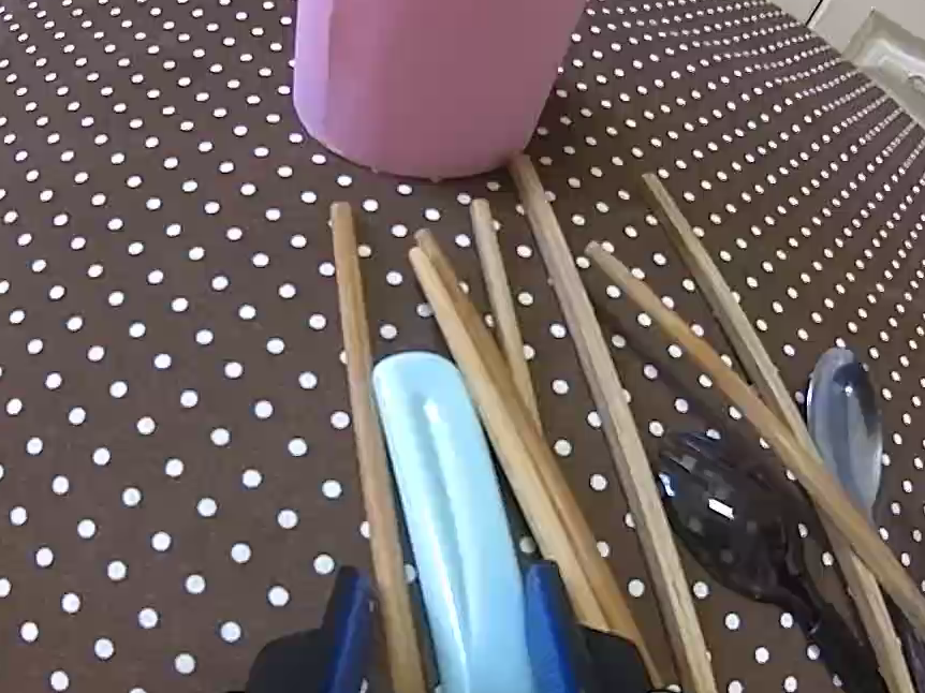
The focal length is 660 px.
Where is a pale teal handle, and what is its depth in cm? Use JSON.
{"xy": [440, 459], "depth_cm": 13.4}
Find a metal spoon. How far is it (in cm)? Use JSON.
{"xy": [846, 425], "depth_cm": 16.5}
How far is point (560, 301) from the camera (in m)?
0.17
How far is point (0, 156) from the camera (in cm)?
15.8
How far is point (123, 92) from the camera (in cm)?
17.8
